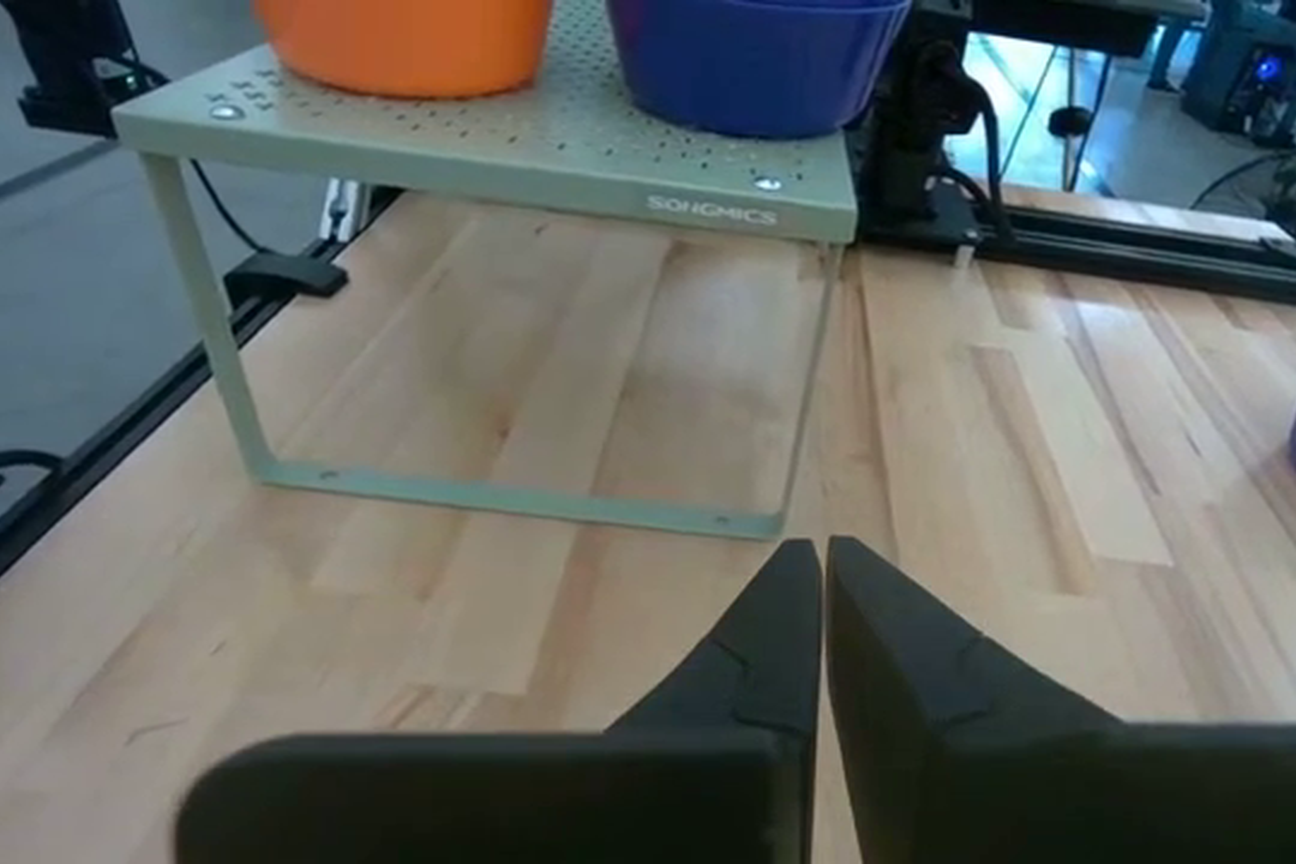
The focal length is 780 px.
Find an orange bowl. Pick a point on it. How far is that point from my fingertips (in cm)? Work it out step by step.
Where the fingertips would meet: pixel (827, 572), depth ≈ 10.9 cm
Orange bowl: pixel (414, 49), depth ≈ 26.5 cm
Ahead = object depth - fingertip depth = 26.5 - 10.9 = 15.6 cm
Right of the fingertips ≈ -12.6 cm
Down from the fingertips ≈ -15.2 cm
Straight-line distance = √(ahead² + right² + down²) = √(15.6² + (-12.6)² + (-15.2)²) = 25.2 cm
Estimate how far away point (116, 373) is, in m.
1.677
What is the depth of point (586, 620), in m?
0.301
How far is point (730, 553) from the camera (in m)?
0.338
